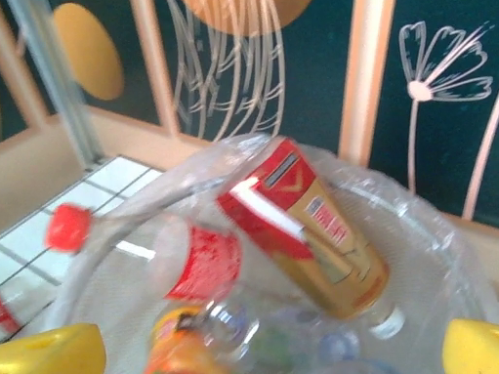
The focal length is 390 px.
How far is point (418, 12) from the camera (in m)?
0.399
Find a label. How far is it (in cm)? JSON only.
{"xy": [211, 270], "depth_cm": 27.4}
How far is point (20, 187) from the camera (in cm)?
77.6
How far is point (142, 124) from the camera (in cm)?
75.4
